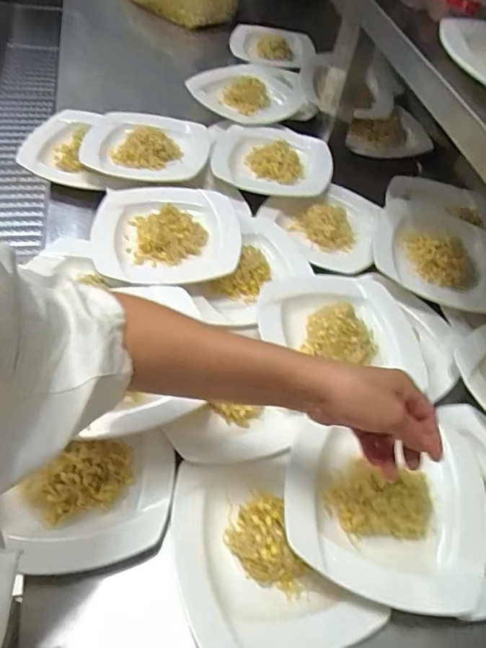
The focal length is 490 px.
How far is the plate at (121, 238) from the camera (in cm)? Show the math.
Edges: (89, 235), (241, 235)
Real size ≈ 22.2 cm
Apparent size = 241 - 89 = 152 px
Depth = focal length * real size / apparent size = 490 * 22.2 / 152 = 71.6 cm
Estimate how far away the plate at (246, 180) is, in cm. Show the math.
Edges: (210, 156), (333, 168)
Real size ≈ 22.1 cm
Apparent size = sqrt((333 - 210)^2 + (168 - 156)^2) = 124 px
Depth = focal length * real size / apparent size = 490 * 22.1 / 124 = 87.3 cm
